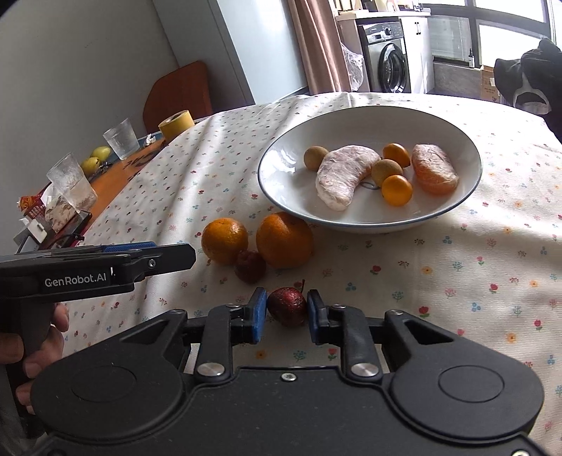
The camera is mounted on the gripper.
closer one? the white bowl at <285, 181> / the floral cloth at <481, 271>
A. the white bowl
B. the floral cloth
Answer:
B
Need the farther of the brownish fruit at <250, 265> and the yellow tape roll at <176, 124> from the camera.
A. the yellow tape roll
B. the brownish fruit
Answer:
A
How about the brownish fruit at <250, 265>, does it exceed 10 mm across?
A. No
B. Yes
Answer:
B
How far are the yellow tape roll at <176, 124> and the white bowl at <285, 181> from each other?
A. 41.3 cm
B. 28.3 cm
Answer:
A
